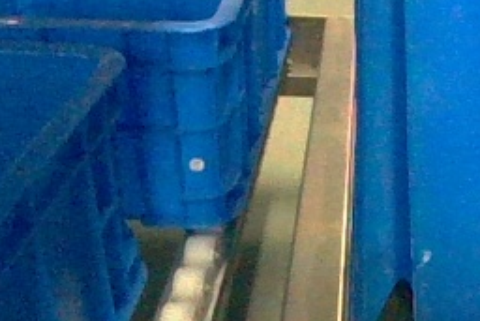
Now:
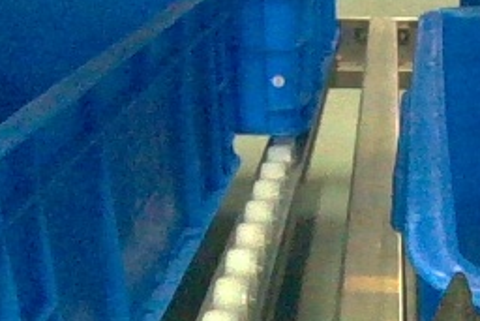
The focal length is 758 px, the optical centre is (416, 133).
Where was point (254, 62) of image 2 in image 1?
[165, 143]
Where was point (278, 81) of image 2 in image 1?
[196, 165]
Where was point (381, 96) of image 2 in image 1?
[330, 164]
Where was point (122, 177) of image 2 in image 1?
out of view
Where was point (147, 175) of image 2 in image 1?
out of view
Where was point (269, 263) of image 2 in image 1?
out of view
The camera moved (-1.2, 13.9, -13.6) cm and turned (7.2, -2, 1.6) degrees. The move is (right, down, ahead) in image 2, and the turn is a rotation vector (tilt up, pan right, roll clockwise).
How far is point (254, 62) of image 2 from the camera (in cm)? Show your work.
Same point in image 1: (165, 143)
Lens distortion: small
With the camera's turn undone = (165, 143) rotated by (-7.2, 2, -1.6) degrees = (193, 245)
Shift in y = 245 - 62 = 183 px
Pixels from centre = 245 - 133 = 112 px
Depth = (focal length * move down - pixels from centre * move ahead) / shift = (758 * 13.9 - 112 * (-13.6)) / 183 = (10536.2 - (-1523.2)) / 183 = 12059.4 / 183 = 65.9 cm
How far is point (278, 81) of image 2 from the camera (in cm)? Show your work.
Same point in image 1: (196, 165)
Lens distortion: small
With the camera's turn undone = (196, 165) rotated by (-7.2, 2, -1.6) degrees = (224, 267)
Shift in y = 267 - 81 = 186 px
Pixels from centre = 267 - 133 = 134 px
Depth = (focal length * move down - pixels from centre * move ahead) / shift = (758 * 13.9 - 134 * (-13.6)) / 186 = (10536.2 - (-1822.4)) / 186 = 12358.6 / 186 = 66.4 cm
